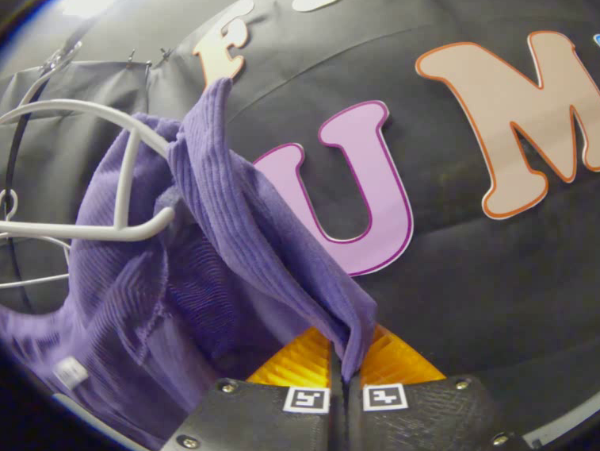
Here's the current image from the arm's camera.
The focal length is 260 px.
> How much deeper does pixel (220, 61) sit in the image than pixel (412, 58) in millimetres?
Approximately 235 millimeters
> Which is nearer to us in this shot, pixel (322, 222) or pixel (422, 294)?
Pixel (422, 294)
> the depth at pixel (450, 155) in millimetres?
Approximately 302 millimeters
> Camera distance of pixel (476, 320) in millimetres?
Approximately 322 millimeters
